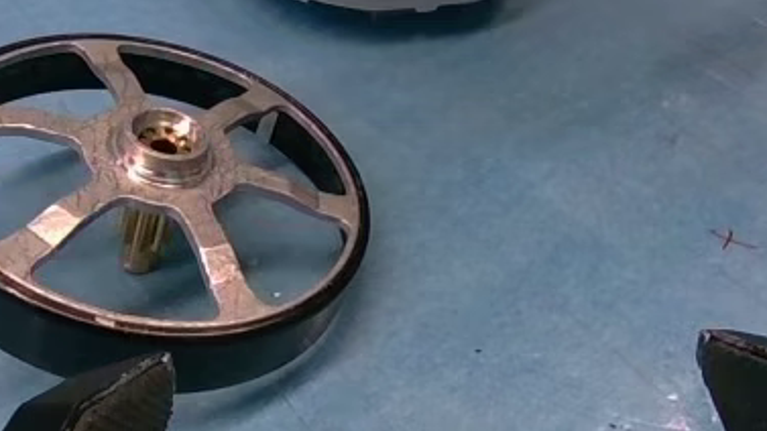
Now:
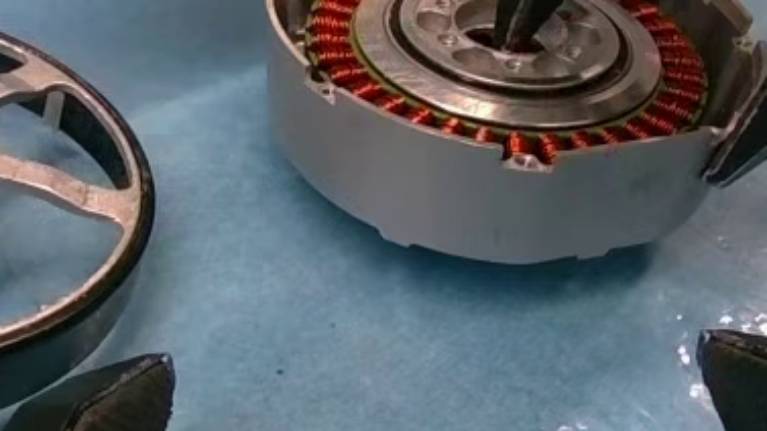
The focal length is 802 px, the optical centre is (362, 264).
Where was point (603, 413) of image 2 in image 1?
hidden
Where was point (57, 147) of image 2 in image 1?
[269, 159]
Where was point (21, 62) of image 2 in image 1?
[246, 87]
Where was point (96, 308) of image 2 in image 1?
[337, 294]
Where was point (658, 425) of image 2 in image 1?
out of view
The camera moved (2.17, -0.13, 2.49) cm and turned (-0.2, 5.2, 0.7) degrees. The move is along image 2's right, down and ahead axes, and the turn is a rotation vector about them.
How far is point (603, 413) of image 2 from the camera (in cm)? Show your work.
Match in image 1: hidden, so can't triangulate
Depth ~ 12.8 cm
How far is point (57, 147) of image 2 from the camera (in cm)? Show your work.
Match in image 1: (269, 159)
Lens distortion: small
With the camera's turn undone = (269, 159) rotated by (0.2, -5.2, -0.7) degrees = (193, 156)
Disparity in x = 193 - 57 = 136 px
Pixels from centre = 193 - 362 = -169 px
Depth = (focal length * move right - pixels from centre * move ahead) / disparity = (802 * 2.17 - (-169) * 2.49) / 136 = (1740.34 - (-420.81)) / 136 = 2161.15 / 136 = 15.9 cm
